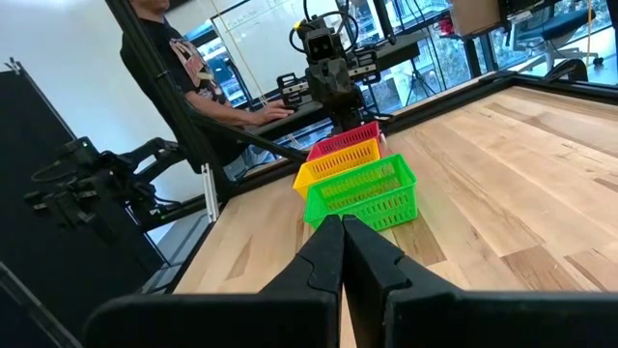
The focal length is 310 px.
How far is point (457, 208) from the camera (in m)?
0.394
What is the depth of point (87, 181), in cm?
67.2
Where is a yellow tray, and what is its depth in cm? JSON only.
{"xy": [361, 154], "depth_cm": 59.2}
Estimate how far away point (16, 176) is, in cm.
182.0
